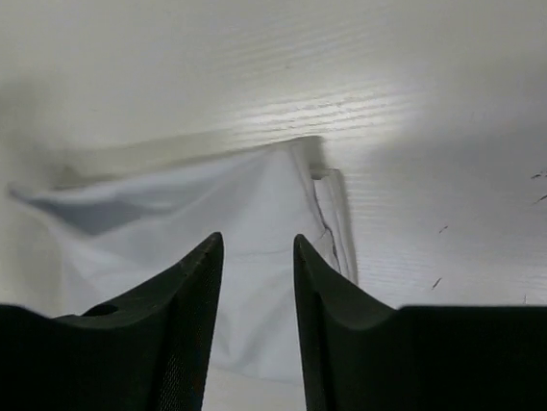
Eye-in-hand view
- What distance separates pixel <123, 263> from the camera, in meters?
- Depth: 0.374m.
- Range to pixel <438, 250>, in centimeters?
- I'd say 23.3cm.
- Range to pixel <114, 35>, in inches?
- Estimated at 11.7in.
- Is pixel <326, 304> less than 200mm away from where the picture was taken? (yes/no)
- yes
